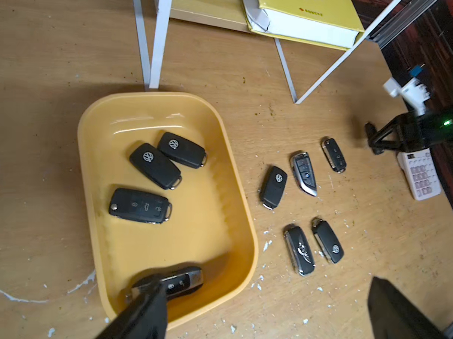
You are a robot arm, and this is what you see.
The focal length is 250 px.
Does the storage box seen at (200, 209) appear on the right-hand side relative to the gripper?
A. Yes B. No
B

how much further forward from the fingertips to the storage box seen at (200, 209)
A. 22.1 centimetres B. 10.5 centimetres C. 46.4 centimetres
A

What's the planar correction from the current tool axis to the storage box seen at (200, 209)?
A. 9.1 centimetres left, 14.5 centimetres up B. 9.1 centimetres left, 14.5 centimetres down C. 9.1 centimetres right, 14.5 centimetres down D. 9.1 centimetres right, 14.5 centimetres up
B

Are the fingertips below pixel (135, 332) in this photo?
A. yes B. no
B

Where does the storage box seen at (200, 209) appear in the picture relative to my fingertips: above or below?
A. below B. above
B

